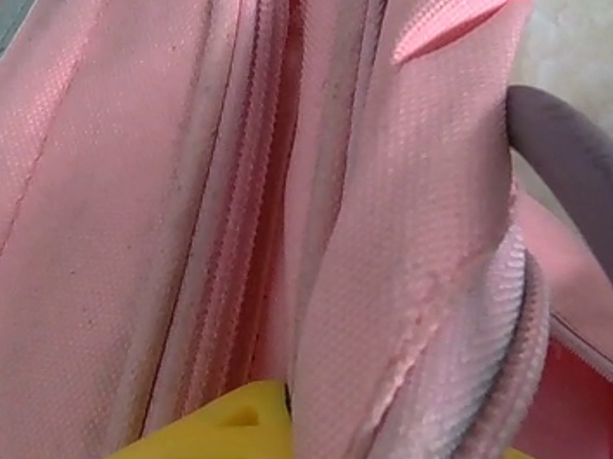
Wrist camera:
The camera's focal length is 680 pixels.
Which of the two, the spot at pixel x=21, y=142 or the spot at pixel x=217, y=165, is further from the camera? That would be the spot at pixel x=21, y=142.
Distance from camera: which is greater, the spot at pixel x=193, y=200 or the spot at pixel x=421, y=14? The spot at pixel x=193, y=200, I'd say.
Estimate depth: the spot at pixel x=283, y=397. Depth: 9.0cm.
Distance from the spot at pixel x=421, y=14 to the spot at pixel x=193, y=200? About 5.5cm apart.
